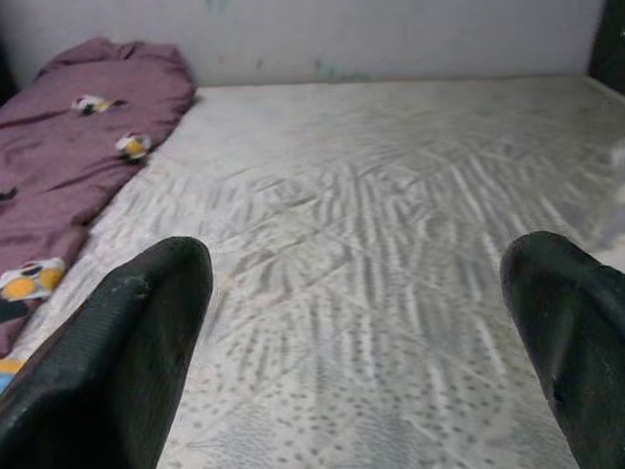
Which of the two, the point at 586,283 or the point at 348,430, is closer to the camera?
the point at 586,283

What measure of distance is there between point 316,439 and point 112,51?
50.03 inches

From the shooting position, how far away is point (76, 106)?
46.44 inches

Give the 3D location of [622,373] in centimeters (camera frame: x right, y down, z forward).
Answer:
(4.2, 1.9, 6.2)

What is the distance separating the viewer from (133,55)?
1329 mm

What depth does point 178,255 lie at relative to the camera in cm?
8.9

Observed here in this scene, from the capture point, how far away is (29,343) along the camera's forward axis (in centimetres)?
58.5

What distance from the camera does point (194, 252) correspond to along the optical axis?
0.317 ft

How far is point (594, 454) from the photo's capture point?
0.07 meters

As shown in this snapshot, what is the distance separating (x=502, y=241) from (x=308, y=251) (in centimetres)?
29.2

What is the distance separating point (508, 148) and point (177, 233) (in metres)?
0.68

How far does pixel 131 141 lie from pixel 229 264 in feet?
1.52

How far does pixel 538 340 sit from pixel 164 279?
0.07 metres

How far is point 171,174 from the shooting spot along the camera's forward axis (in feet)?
3.09

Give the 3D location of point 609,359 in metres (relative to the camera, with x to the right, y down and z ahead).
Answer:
(0.042, 0.018, 0.065)

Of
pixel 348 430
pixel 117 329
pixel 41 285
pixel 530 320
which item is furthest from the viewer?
pixel 41 285

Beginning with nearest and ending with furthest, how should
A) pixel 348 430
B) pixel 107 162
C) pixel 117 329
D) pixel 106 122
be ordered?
pixel 117 329 → pixel 348 430 → pixel 107 162 → pixel 106 122

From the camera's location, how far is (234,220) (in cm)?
78.7

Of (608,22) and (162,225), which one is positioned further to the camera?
(608,22)

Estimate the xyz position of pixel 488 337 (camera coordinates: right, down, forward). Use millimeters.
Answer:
(205, 120, 536)

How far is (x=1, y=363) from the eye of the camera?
21.33 inches

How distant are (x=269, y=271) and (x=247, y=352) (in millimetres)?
150

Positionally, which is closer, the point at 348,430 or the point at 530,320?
the point at 530,320
